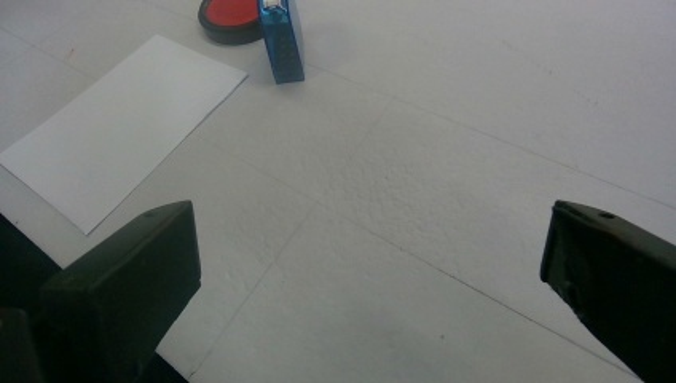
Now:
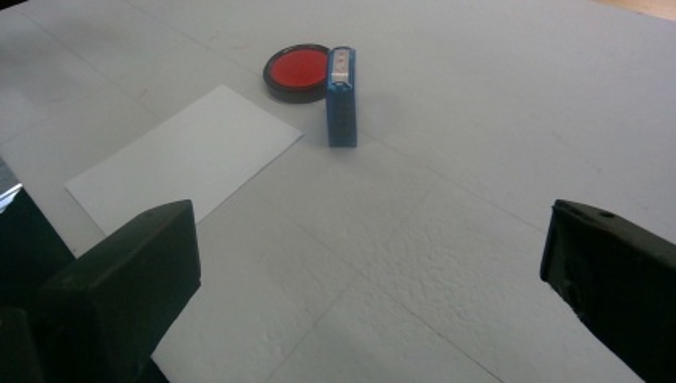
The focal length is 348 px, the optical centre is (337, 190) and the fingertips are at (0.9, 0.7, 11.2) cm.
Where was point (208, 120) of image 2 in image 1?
[145, 73]
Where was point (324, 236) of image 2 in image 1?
[278, 172]
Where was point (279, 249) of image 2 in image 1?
[234, 191]
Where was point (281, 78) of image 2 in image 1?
[217, 19]
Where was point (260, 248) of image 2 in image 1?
[214, 192]
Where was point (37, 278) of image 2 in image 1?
out of view
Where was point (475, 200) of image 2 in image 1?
[430, 117]
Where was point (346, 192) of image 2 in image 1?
[298, 126]
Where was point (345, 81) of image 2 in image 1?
[278, 5]
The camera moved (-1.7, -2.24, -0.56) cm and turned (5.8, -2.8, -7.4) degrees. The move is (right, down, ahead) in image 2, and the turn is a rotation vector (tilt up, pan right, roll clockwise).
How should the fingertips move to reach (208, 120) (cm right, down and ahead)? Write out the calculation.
In image 1: (145, 73)
Lens distortion: small
With the camera's turn undone = (145, 73) rotated by (-5.8, 2.8, 7.4) degrees = (185, 92)
Parallax in y = 92 - 120 = -28 px
Pixels from centre = 92 - 190 = -98 px
Depth = (focal length × move down - pixels from centre × move ahead) / parallax = (348 × (-2.24) - (-98) × (-0.56)) / (-28) = (-779.52 - 54.88) / (-28) = -834.4 / (-28) = 29.8 cm
Right of the camera = (x - centre x) × depth / focal length = (208 - 337) × 29.8 / 348 = -11.0 cm
Down from the camera = (y - centre y) × depth / focal length = (120 - 190) × 29.8 / 348 = -6.0 cm
From the fingertips = (right, down, depth) - fingertips = (-11.0, -6.0, 29.8) - (0.9, 0.7, 11.2) = (-11.9, -6.7, 18.6) cm
Between the fingers? no
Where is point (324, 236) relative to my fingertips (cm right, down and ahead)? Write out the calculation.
In image 1: (278, 172)
Lens distortion: small
With the camera's turn undone = (278, 172) rotated by (-5.8, 2.8, 7.4) degrees = (296, 201)
Parallax in y = 201 - 236 = -35 px
Pixels from centre = 201 - 190 = 11 px
Depth = (focal length × move down - pixels from centre × move ahead) / parallax = (348 × (-2.24) - 11 × (-0.56)) / (-35) = (-779.52 - (-6.16)) / (-35) = -773.36 / (-35) = 22.1 cm
Right of the camera = (x - centre x) × depth / focal length = (324 - 337) × 22.1 / 348 = -0.8 cm
Down from the camera = (y - centre y) × depth / focal length = (236 - 190) × 22.1 / 348 = 2.9 cm
From the fingertips = (right, down, depth) - fingertips = (-0.8, 2.9, 22.1) - (0.9, 0.7, 11.2) = (-1.7, 2.2, 10.9) cm
Between the fingers? no
